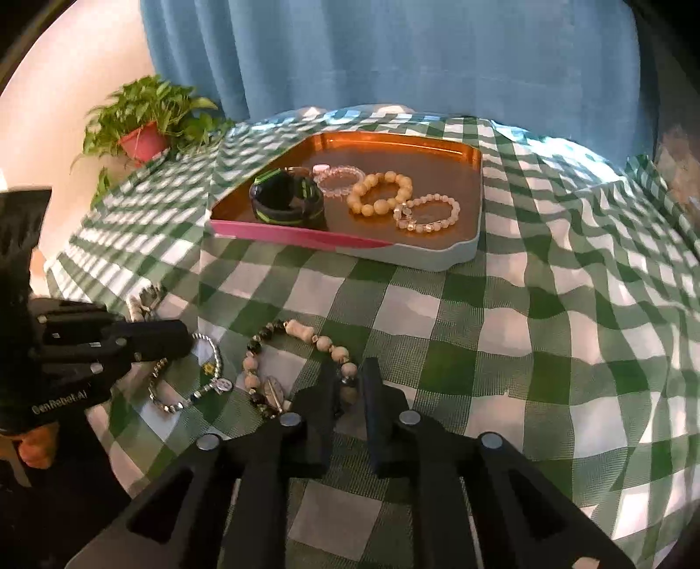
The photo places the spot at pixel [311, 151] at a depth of 0.361 m.
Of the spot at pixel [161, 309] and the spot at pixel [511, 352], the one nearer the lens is the spot at pixel [511, 352].
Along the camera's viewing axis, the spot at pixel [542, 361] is 0.112 m out.
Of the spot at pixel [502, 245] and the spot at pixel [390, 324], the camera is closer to the spot at pixel [390, 324].
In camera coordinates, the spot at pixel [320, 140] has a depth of 0.371 m.
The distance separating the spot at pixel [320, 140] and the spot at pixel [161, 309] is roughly 0.338 m.
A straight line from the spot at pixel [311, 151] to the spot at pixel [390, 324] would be 0.329 m long.
